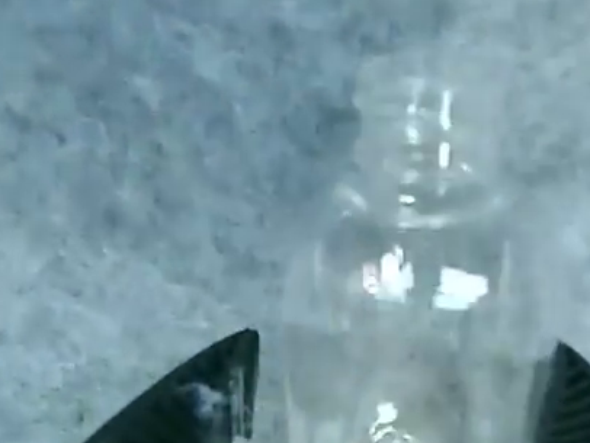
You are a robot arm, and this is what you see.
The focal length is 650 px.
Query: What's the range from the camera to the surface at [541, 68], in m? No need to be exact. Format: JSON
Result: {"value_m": 0.10}
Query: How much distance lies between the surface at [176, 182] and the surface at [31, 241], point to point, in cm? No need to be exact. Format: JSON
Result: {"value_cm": 3}
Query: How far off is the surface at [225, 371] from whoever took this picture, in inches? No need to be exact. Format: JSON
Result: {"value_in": 4}
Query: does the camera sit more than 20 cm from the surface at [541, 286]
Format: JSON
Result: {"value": false}
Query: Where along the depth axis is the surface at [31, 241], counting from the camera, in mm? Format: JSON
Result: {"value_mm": 129}
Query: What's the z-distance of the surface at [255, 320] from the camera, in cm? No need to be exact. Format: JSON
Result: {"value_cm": 13}
